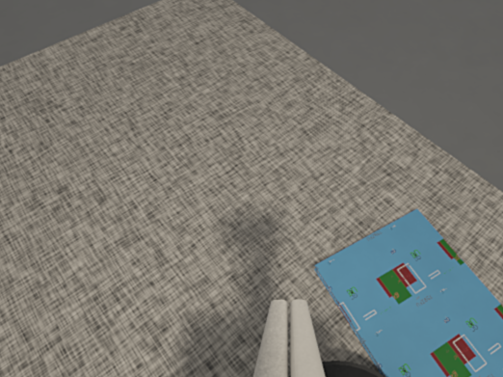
To line the gripper up with the book, it needs to move 14.4 centimeters right.
The approach depth from the fingertips to the book is about 18.3 centimeters.
To touch pixel (x=240, y=333), the robot must shift its gripper 4.8 centimeters left, 20.0 centimeters down and 18.7 centimeters forward.
To center on pixel (x=138, y=148), the arm must translate left.
